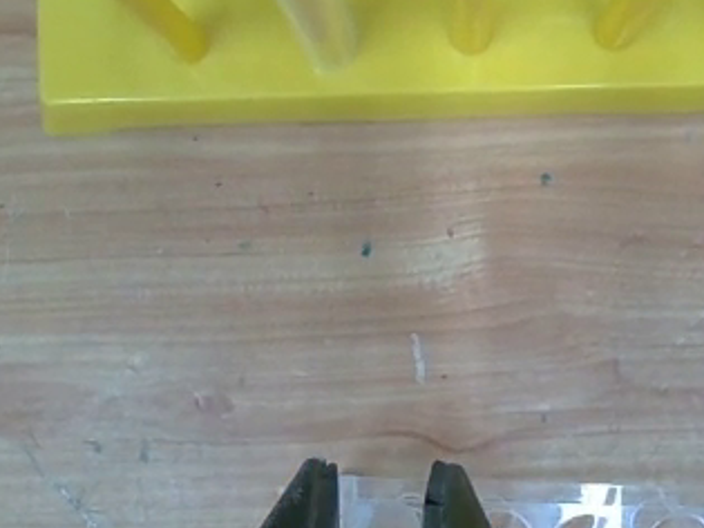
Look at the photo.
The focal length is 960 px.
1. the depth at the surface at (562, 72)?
8.6 inches
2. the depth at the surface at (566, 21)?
8.6 inches
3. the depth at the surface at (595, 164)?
9.0 inches
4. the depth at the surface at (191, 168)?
9.4 inches
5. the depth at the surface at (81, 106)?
9.1 inches
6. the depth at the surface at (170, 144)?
9.4 inches
